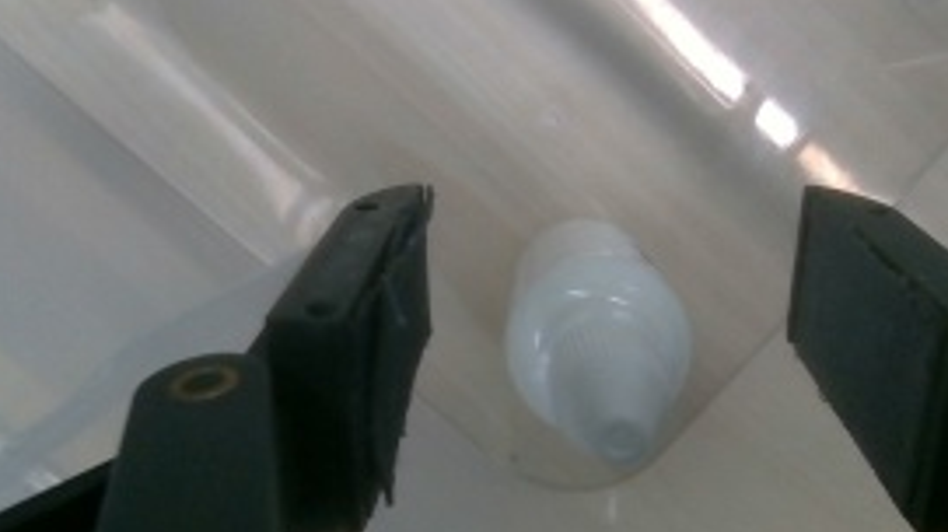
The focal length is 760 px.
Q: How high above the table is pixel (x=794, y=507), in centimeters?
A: 0.0 cm
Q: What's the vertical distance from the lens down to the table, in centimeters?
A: 17.6 cm
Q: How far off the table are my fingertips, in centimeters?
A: 6.5 cm
